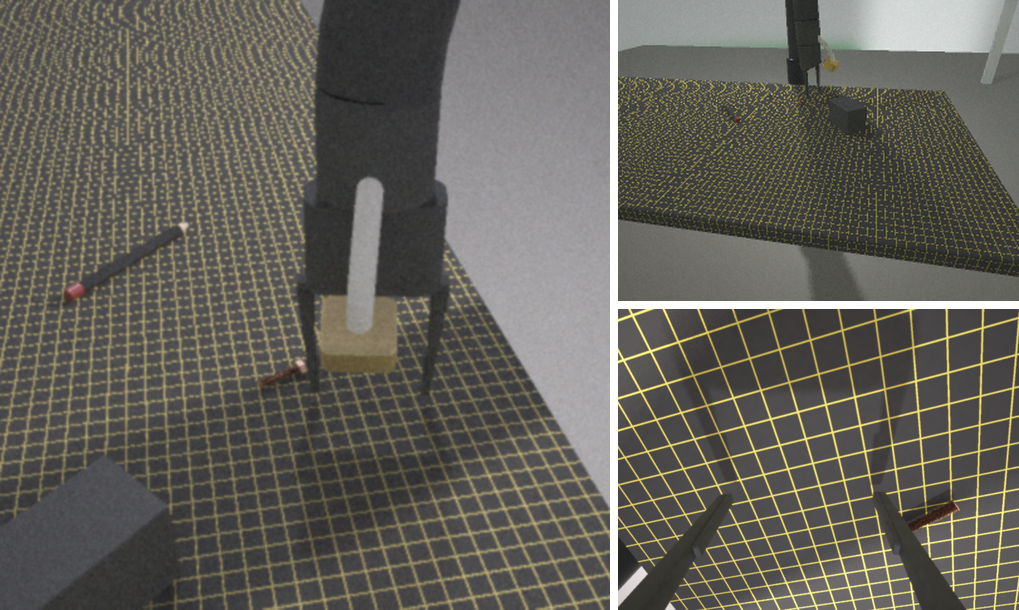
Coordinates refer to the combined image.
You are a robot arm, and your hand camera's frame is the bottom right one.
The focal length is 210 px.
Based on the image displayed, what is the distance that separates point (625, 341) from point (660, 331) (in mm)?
16

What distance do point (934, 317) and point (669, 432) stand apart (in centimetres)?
12.1

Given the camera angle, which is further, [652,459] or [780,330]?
[652,459]

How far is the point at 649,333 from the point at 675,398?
0.025 m

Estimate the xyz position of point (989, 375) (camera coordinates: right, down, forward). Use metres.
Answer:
(0.069, -0.034, 0.085)

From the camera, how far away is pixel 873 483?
106 mm

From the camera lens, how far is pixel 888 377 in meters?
0.086

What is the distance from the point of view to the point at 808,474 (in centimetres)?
10.4

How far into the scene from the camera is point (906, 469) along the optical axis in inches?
4.02

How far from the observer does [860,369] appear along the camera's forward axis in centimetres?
8.5

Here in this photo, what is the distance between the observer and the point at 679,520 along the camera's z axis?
11.7 cm

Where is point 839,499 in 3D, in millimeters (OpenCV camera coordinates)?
(11, 21, 109)

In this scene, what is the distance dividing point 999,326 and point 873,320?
0.047m

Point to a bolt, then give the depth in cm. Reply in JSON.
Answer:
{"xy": [934, 515], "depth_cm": 10.5}

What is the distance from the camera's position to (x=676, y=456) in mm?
102

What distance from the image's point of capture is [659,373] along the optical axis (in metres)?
0.088
